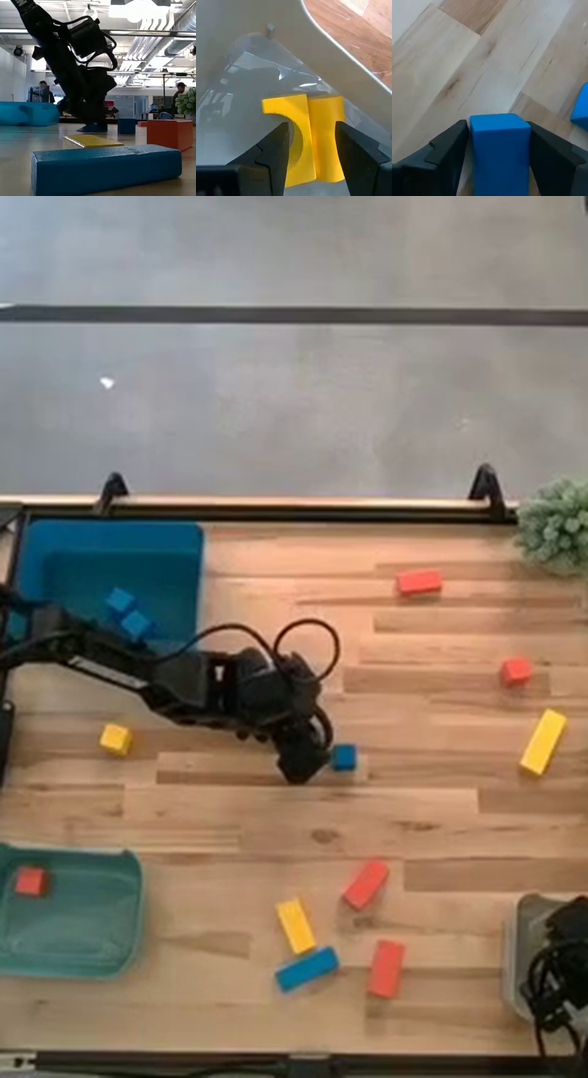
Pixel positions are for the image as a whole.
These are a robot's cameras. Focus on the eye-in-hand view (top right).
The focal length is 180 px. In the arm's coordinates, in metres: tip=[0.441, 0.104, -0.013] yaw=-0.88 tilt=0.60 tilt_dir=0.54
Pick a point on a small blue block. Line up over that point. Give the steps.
Small blue block: pixel (500, 144)
Spot straight below the gripper: (497, 130)
Gap right in the picture ≈ -0.003 m
Gap up in the picture ≈ -0.008 m
Picture right, in the arm's axes = (cos(yaw), sin(yaw)) = (cos(-0.88), sin(-0.88)) = (0.637, -0.771)
Picture up, in the arm's axes = (-sin(yaw), cos(yaw)) = (0.771, 0.637)
Move = gap right · picture right + gap up · picture up = -0.003 · (0.637, -0.771) + (-0.008) · (0.771, 0.637) = (-0.008, -0.003) m
Goal = tip + move = (0.441, 0.104) + (-0.008, -0.003) = (0.433, 0.101) m
Distance to move = √((-0.008)² + (-0.003)²) = 0.009 m
Already lined up (within 0.02 m)? 0.009 < 0.02, so yes
